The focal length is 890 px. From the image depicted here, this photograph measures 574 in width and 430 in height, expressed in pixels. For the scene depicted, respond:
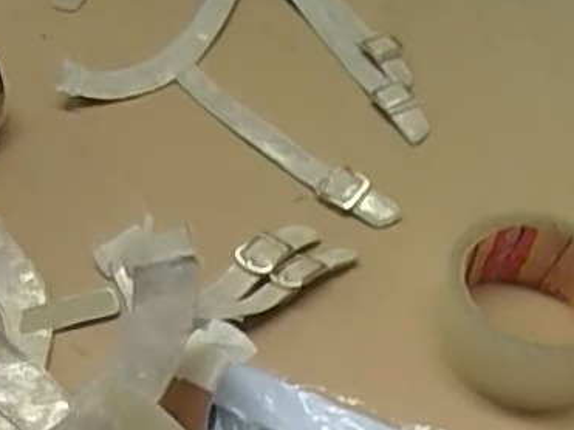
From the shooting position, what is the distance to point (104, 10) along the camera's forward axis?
637mm

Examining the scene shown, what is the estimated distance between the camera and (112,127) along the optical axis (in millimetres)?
565

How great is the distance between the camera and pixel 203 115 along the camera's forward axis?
57.0cm

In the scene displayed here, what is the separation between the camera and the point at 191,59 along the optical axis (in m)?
0.593

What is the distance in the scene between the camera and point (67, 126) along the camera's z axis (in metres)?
0.557

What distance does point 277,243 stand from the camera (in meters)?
0.486

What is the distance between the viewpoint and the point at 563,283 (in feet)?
1.535

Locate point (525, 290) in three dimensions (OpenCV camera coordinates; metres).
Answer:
(0.131, 0.042, 0.483)

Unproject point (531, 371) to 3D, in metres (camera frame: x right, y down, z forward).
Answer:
(0.117, 0.075, 0.416)

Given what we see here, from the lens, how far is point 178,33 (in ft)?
2.017

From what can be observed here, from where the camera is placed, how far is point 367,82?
61.0 centimetres
